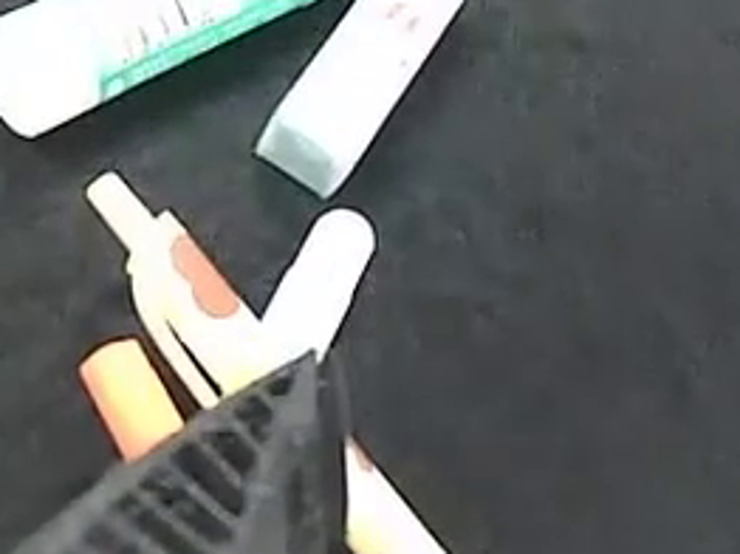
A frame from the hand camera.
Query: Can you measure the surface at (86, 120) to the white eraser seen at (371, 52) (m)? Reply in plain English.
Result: The distance is about 0.052m.
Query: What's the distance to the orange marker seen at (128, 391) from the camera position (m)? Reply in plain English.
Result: The camera is 0.201m from the orange marker seen at (128, 391).
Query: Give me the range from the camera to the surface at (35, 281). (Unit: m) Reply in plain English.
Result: The depth is 0.216m.
